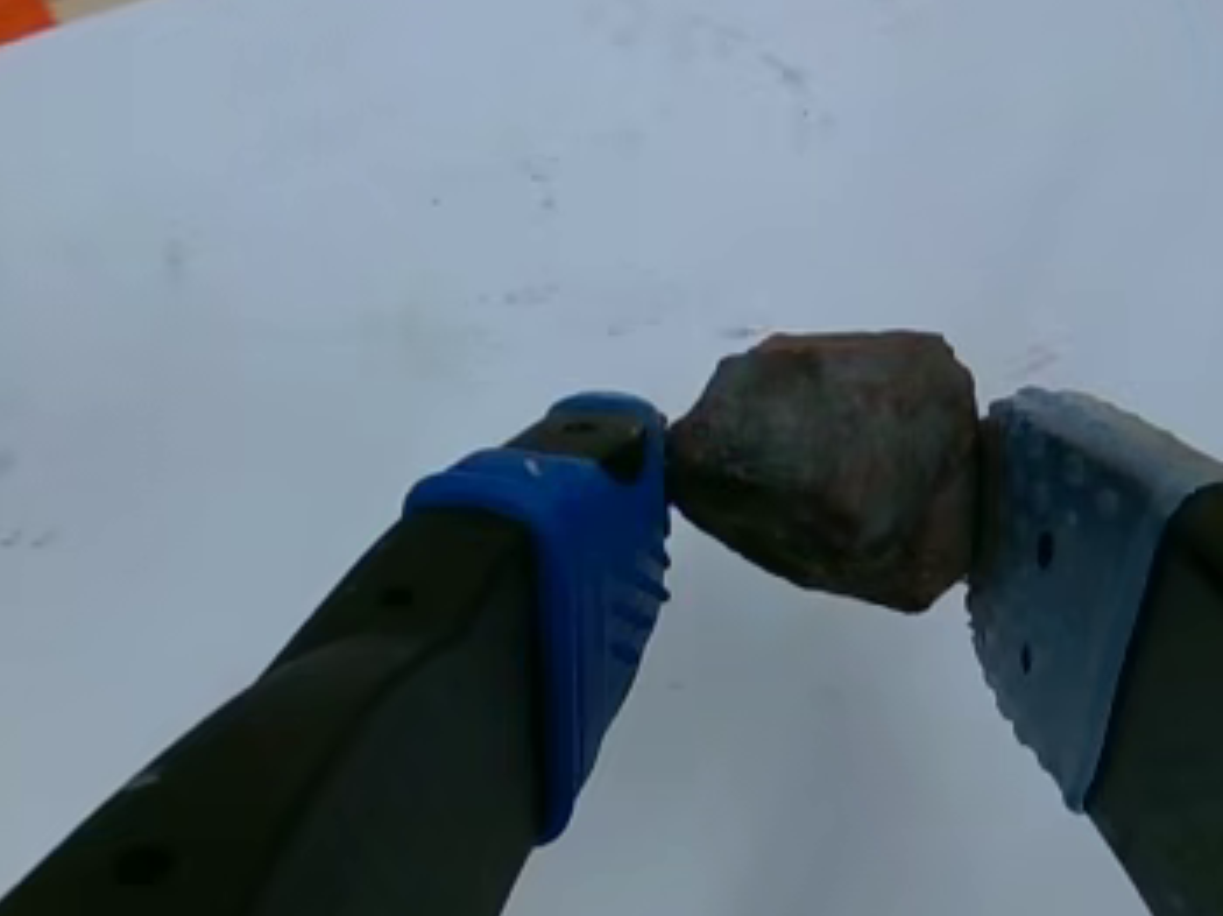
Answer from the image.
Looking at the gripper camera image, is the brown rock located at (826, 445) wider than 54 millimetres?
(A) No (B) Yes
A
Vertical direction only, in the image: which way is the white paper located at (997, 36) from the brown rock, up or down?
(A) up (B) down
A
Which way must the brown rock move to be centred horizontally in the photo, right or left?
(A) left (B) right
A
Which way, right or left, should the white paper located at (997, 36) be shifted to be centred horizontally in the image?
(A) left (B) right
A
